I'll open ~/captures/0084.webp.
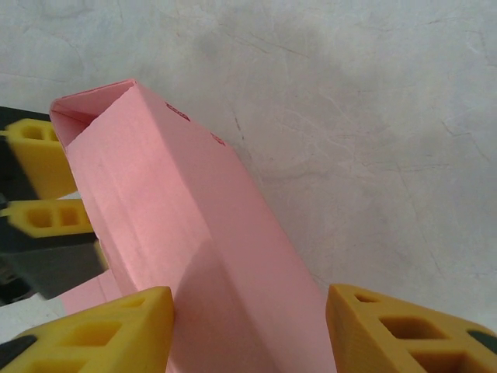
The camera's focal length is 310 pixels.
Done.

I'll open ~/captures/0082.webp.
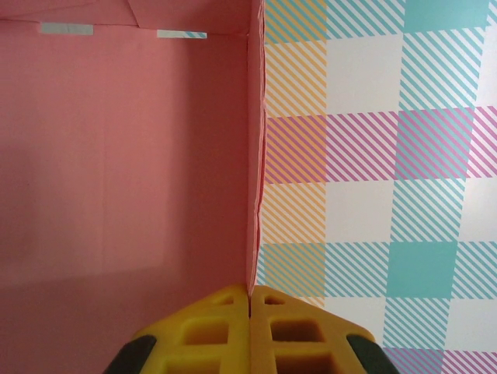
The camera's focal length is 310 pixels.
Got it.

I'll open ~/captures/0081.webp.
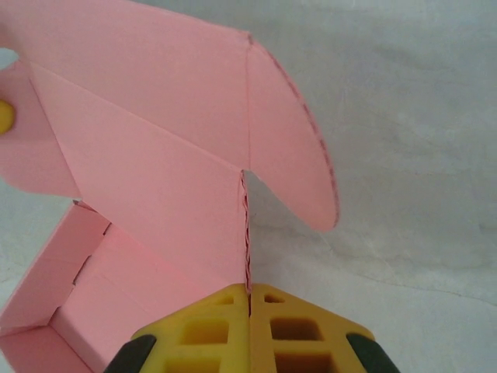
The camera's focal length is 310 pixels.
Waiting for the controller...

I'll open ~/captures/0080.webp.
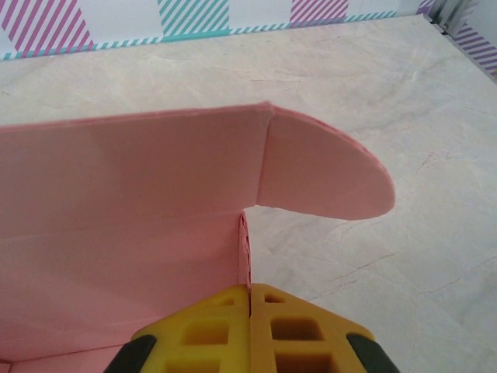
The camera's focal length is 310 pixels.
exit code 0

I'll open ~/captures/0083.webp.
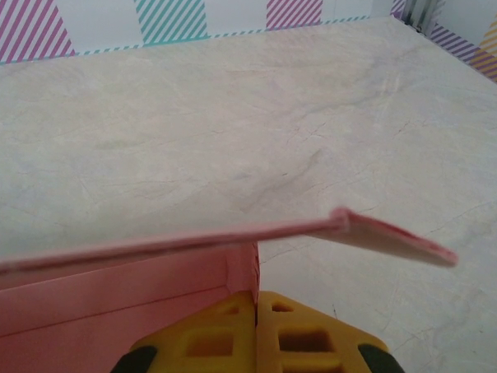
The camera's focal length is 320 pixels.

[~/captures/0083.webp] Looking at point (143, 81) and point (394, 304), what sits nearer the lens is point (394, 304).
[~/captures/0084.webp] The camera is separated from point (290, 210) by 7.3 inches.
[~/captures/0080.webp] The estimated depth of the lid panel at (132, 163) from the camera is 3.4 inches.
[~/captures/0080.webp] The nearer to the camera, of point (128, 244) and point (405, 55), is point (128, 244).
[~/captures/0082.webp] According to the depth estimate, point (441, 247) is 15.8 inches from the camera.
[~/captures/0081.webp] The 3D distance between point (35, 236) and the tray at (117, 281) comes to 4.0 inches.
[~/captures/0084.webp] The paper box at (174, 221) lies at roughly 4.0 inches from the camera.
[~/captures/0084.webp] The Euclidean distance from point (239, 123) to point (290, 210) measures 2.7 inches.
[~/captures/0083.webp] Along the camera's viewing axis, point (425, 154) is 10.9 inches out.
